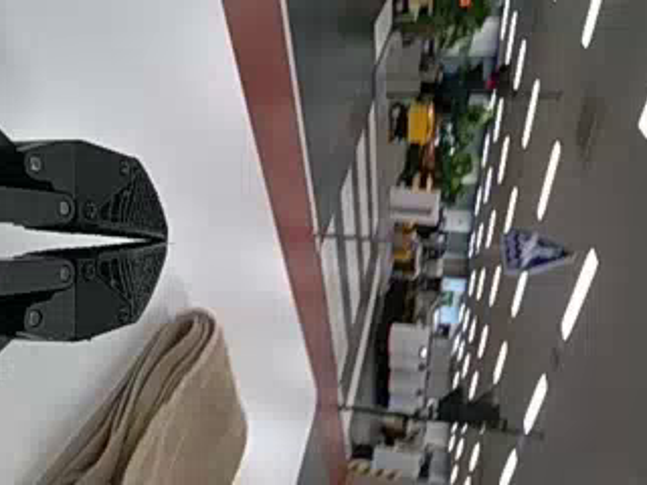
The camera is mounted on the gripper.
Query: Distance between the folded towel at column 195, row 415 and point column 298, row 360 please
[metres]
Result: 0.42 meters
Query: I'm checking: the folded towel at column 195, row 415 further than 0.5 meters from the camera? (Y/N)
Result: N
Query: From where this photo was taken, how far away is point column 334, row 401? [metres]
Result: 5.31 meters
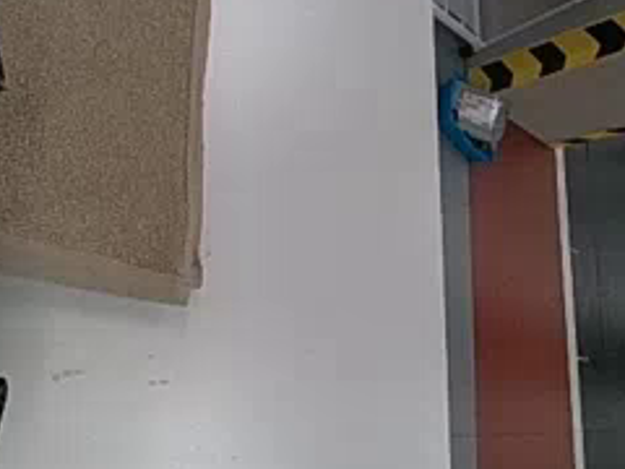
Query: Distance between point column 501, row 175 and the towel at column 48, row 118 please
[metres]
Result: 2.46 meters
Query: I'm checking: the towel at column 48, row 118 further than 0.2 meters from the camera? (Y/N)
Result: Y
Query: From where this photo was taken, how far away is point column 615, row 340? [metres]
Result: 3.22 meters
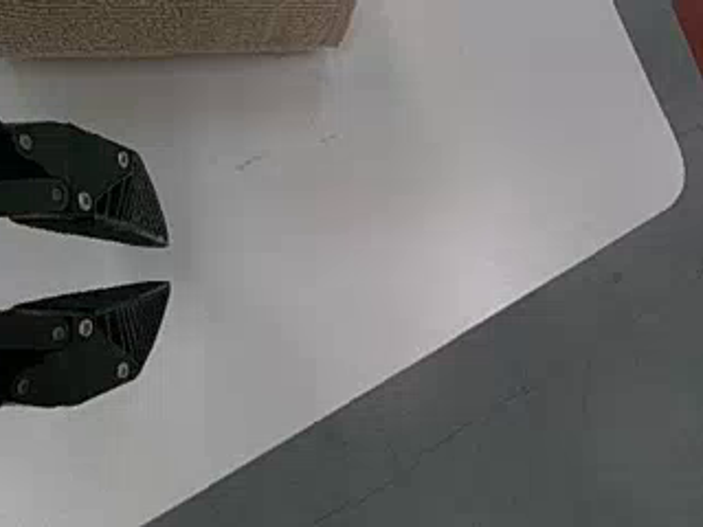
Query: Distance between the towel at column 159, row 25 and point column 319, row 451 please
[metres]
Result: 1.01 meters
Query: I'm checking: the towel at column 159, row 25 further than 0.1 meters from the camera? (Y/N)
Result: Y
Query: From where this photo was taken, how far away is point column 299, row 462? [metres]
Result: 1.06 meters
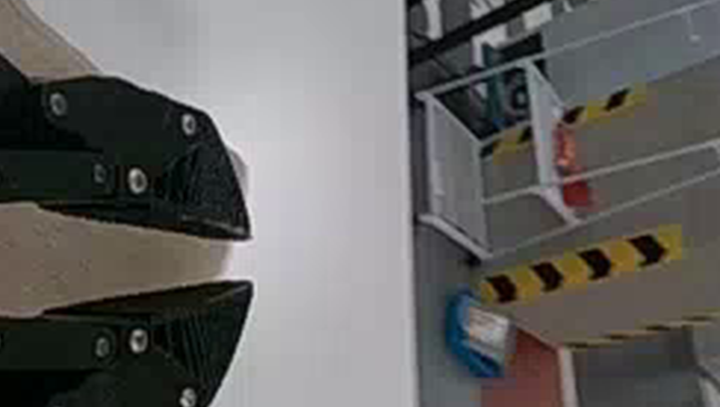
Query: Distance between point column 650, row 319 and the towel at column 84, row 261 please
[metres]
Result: 2.69 meters
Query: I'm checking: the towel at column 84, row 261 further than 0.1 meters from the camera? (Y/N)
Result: Y
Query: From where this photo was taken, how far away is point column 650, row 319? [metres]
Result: 2.59 meters
